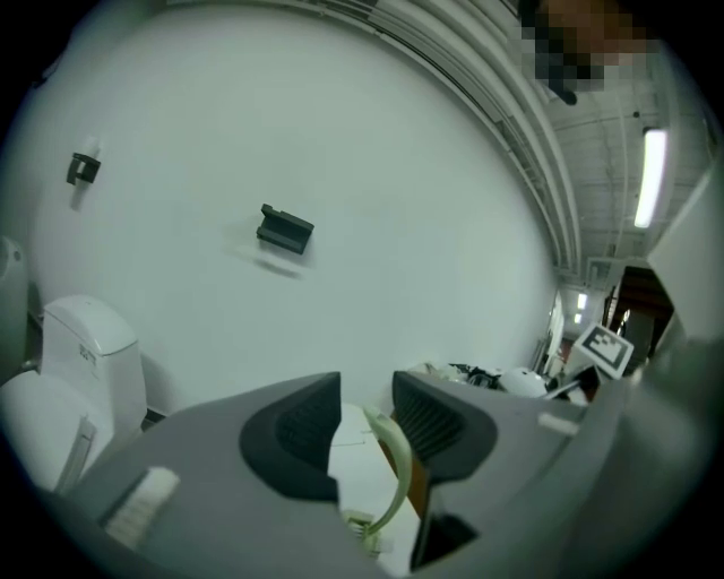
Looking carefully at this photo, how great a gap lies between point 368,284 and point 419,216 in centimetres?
41.0

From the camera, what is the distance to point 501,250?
1093 mm

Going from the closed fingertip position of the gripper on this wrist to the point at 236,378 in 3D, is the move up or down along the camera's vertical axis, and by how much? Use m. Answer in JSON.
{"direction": "down", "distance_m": 0.317}

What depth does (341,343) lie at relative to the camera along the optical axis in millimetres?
708

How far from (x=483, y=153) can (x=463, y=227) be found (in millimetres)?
732

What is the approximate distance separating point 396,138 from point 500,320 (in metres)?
1.527

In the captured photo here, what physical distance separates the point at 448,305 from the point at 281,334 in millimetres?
861

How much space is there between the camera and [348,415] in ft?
1.902

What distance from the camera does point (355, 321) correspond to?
71.8 cm

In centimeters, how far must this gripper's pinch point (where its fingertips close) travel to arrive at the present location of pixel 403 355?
81.7

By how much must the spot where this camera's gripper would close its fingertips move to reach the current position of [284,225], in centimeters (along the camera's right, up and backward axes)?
(-28.4, 27.0, -41.2)

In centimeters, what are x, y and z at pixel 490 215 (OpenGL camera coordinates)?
(87.6, 52.5, -98.9)

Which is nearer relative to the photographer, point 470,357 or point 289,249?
point 289,249

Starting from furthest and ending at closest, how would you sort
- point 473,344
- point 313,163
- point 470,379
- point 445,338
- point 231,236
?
point 473,344, point 445,338, point 470,379, point 313,163, point 231,236

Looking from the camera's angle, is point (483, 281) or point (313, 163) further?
point (483, 281)

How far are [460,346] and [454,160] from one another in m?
1.189

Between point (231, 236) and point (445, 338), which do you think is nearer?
point (231, 236)

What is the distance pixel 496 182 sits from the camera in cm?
99.8

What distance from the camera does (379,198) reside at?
669mm

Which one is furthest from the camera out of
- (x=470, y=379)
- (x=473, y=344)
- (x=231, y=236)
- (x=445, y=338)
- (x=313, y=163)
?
(x=473, y=344)

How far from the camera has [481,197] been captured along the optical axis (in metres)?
0.930

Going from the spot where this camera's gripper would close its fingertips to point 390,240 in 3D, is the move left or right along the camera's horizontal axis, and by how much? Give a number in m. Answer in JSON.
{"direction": "right", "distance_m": 0.099}

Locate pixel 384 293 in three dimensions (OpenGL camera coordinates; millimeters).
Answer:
(79, -18, -746)

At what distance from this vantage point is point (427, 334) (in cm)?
88.5

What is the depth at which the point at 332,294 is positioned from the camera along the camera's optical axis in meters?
0.663

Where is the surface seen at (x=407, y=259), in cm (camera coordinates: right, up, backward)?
(19.2, 13.9, -76.4)

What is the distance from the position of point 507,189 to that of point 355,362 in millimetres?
1768
